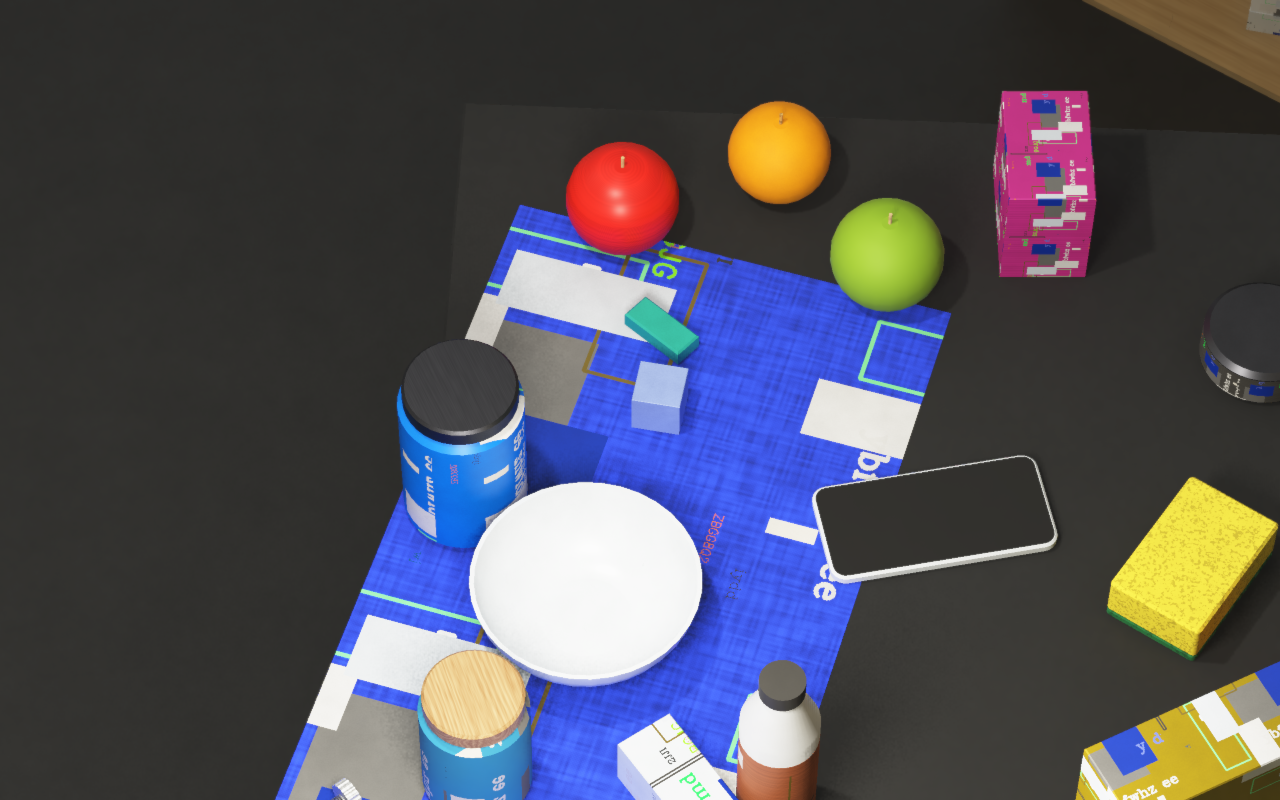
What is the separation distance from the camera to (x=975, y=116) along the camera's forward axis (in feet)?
13.503

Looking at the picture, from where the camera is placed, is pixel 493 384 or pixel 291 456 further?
pixel 291 456

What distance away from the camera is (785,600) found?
296.8cm

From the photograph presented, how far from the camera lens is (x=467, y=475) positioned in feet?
9.552

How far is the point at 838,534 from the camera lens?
298.9 cm

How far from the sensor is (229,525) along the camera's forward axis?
385.1 centimetres

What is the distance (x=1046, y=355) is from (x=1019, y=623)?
0.734ft

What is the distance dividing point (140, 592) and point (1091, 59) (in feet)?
3.444

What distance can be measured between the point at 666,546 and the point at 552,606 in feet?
0.286

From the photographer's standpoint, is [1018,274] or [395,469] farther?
[395,469]

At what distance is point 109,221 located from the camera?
159.10 inches

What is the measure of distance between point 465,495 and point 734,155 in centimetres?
36.0

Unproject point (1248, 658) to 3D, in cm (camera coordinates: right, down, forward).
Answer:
(40.9, 17.4, 294.4)

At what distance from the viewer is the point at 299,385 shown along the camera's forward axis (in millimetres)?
3937

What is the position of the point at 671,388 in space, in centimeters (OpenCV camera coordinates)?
(2.2, -0.8, 302.6)

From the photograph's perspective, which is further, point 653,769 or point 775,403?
point 775,403

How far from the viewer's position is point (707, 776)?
2.839m
